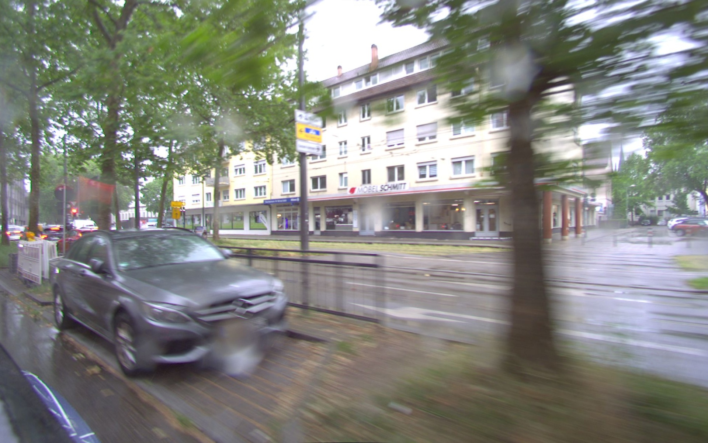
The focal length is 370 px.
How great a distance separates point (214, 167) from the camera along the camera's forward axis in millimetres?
19003

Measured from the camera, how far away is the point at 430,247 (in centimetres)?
2176

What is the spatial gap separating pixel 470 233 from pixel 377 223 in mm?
7936

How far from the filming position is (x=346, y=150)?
108 ft

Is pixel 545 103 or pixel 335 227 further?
pixel 335 227

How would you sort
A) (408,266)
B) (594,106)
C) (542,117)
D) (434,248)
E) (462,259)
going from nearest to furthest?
(542,117) < (594,106) < (408,266) < (462,259) < (434,248)

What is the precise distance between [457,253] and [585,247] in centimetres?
779

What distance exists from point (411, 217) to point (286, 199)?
1383 centimetres

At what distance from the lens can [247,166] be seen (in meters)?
42.5

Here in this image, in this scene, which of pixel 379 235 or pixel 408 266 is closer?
pixel 408 266

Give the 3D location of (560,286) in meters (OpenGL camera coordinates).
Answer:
(4.84, -1.47, -8.39)

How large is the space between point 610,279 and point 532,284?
1733 mm

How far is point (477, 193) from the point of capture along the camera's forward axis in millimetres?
24800

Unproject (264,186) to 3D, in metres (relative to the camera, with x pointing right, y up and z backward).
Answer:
(-9.31, 3.65, -40.54)

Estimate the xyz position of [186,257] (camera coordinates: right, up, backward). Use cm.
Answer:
(-255, -58, -579)

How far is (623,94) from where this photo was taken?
9.52 feet

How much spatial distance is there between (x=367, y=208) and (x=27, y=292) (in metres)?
26.1

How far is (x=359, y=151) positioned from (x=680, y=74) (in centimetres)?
2945

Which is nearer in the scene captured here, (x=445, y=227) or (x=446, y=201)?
(x=446, y=201)

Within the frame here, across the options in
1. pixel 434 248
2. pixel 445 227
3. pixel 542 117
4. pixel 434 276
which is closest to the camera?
pixel 542 117

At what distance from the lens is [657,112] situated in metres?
2.83

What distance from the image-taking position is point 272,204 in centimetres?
3790

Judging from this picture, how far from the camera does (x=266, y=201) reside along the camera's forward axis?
4026 centimetres
